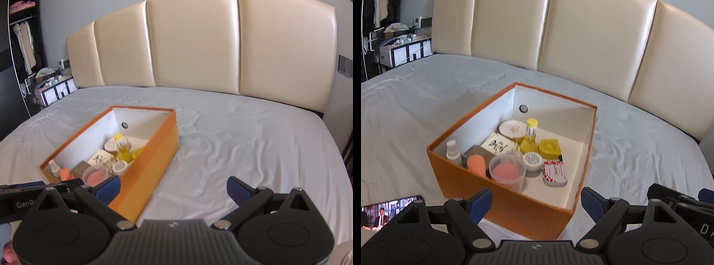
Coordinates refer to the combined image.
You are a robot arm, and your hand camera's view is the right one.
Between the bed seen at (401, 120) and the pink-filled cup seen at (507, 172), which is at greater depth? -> the bed
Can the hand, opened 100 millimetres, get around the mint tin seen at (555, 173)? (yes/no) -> yes
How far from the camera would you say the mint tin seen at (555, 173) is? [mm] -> 375 millimetres
